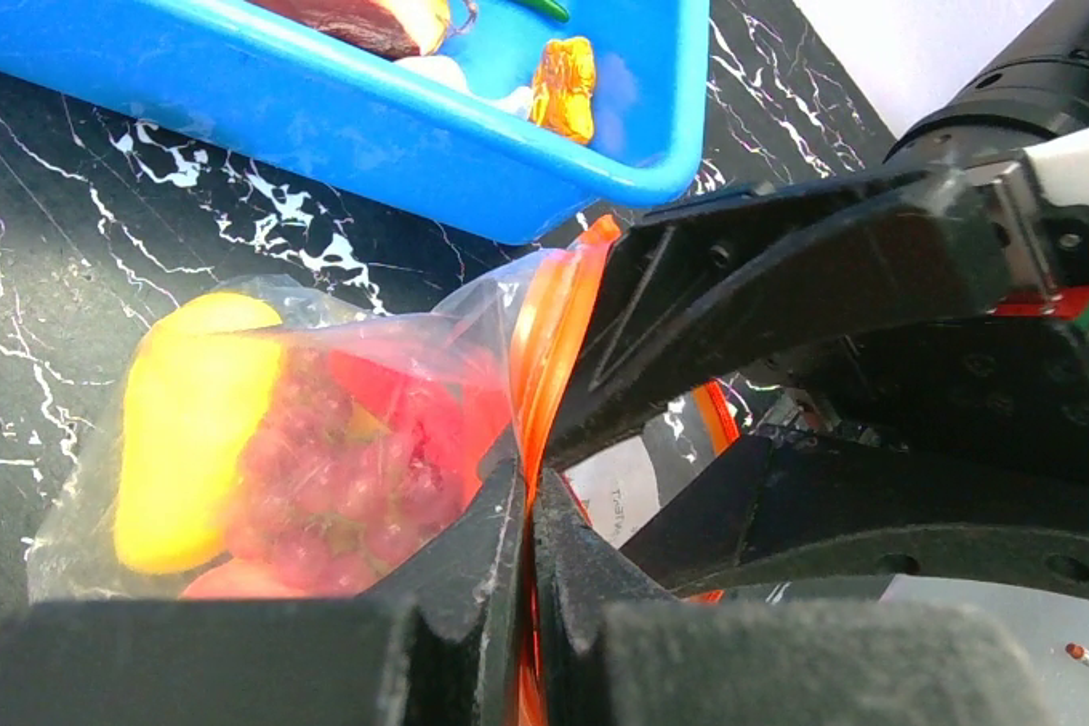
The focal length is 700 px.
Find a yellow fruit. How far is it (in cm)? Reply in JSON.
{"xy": [202, 369], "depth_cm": 27.0}
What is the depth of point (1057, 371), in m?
0.12
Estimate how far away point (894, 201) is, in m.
0.10
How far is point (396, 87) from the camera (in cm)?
26.1
